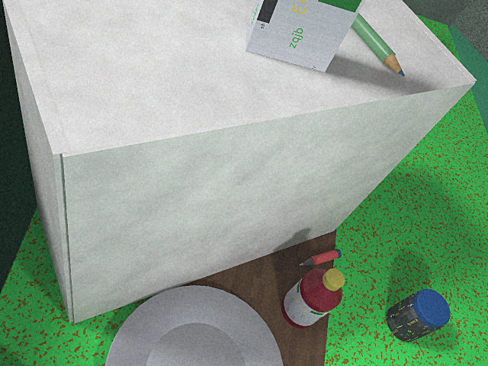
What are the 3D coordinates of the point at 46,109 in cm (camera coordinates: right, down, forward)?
(-15.3, -5.7, 33.4)

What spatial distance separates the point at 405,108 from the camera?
51.9 cm

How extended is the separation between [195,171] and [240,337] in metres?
0.368

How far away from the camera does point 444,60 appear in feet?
1.841

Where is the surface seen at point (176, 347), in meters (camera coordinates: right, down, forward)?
(-0.102, 0.248, 0.648)

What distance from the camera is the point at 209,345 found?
2.176ft

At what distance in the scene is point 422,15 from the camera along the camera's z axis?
1.522m

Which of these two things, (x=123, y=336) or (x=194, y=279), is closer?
(x=123, y=336)

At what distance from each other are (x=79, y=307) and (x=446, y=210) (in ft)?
2.672

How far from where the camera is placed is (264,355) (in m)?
0.671

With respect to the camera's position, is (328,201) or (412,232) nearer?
(328,201)

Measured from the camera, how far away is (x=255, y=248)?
0.726 meters

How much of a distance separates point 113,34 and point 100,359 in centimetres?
45.2

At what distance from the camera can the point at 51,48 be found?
373mm

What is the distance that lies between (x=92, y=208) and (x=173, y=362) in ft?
1.130

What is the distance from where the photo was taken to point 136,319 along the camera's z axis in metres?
0.642

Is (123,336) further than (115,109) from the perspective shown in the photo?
Yes
